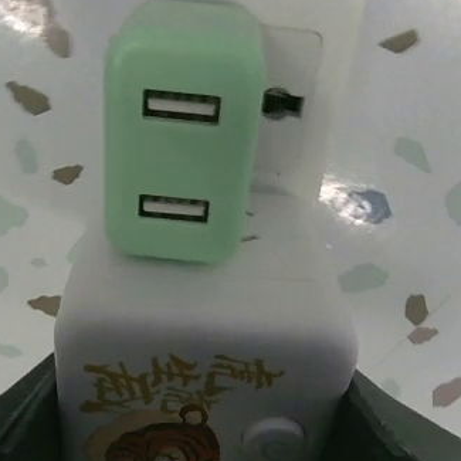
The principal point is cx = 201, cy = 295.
Q: position of the smaller teal adapter wrt camera, x right, y up, z backward, units centimetres?
A: (-0.2, 3.5, -8.4)
Q: What is the camera-relative position of the power strip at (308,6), in centimetres, with the axes x right, y up, z backward?
A: (2.3, 6.1, -11.7)
